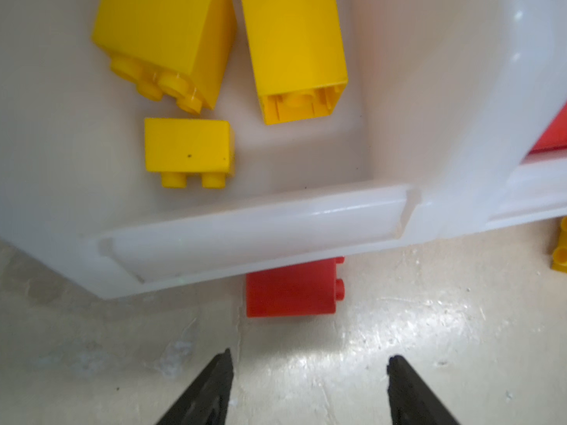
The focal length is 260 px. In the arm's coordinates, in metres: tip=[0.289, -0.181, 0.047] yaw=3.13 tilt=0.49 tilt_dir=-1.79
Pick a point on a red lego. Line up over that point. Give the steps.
Red lego: pixel (302, 289)
Where the gripper would land: (308, 336)
Offset right in the image ≈ -0.003 m
Offset up in the image ≈ 0.025 m
Image right, in the arm's axes = (cos(yaw), sin(yaw)) = (cos(3.13), sin(3.13)) = (-1.000, 0.012)
Image up, in the arm's axes = (-sin(yaw), cos(yaw)) = (-0.012, -1.000)
Move = offset right · image right + offset up · image up = -0.003 · (-1.000, 0.012) + 0.025 · (-0.012, -1.000) = (0.003, -0.025) m
Target = tip + move = (0.289, -0.181) + (0.003, -0.025) = (0.292, -0.206) m
Distance to move = √(0.003² + (-0.025)²) = 0.025 m
Already lined up (within 0.02 m)? 0.025 ≥ 0.02, so no
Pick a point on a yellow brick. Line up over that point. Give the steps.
Yellow brick: pixel (167, 38)
Where the gripper would land: (308, 336)
Offset right in the image ≈ -0.047 m
Offset up in the image ≈ 0.106 m
Image right, in the arm's axes = (cos(yaw), sin(yaw)) = (cos(3.13), sin(3.13)) = (-1.000, 0.012)
Image up, in the arm's axes = (-sin(yaw), cos(yaw)) = (-0.012, -1.000)
Move = offset right · image right + offset up · image up = -0.047 · (-1.000, 0.012) + 0.106 · (-0.012, -1.000) = (0.046, -0.107) m
Target = tip + move = (0.289, -0.181) + (0.046, -0.107) = (0.335, -0.288) m
Distance to move = √(0.046² + (-0.107)²) = 0.116 m
Already lined up (within 0.02 m)? 0.116 ≥ 0.02, so no
